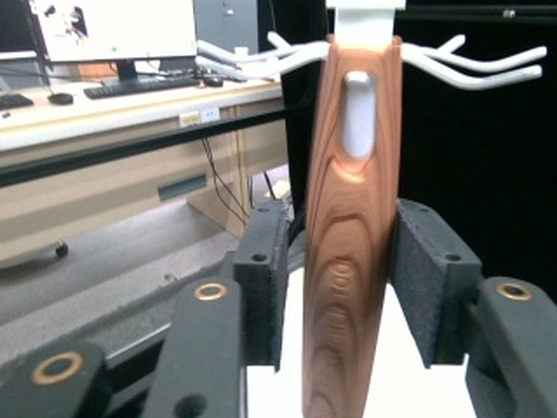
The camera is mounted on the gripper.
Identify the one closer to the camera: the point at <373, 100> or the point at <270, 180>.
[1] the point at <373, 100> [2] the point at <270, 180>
1

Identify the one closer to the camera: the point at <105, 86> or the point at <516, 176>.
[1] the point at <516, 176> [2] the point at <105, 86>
1

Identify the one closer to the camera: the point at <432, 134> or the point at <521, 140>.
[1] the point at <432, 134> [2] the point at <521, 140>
2

